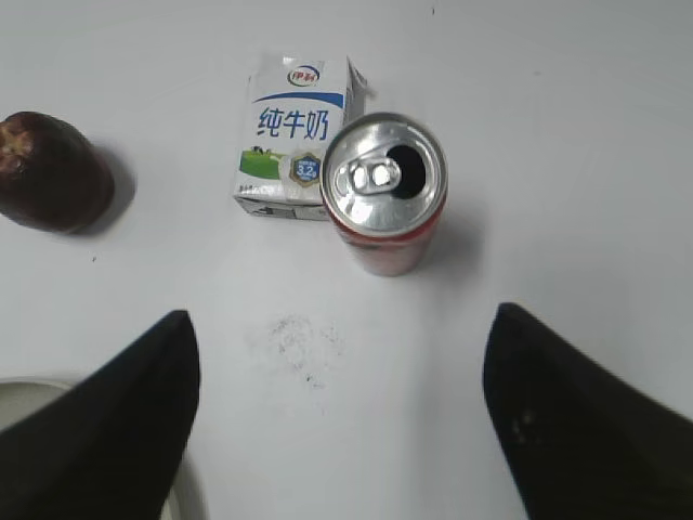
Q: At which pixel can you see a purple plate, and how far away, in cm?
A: not in the image
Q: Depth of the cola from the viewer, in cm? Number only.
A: 22.0
